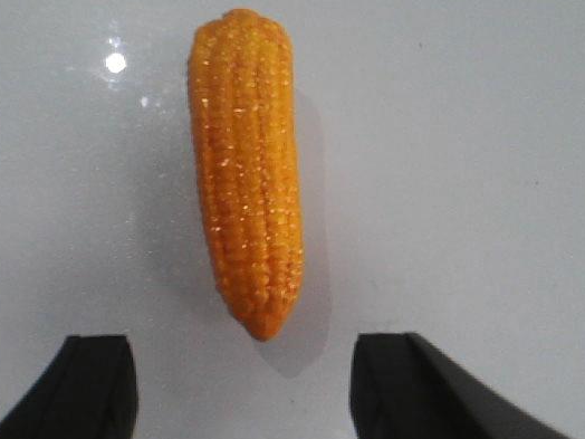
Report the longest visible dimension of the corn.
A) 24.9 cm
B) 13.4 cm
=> B)
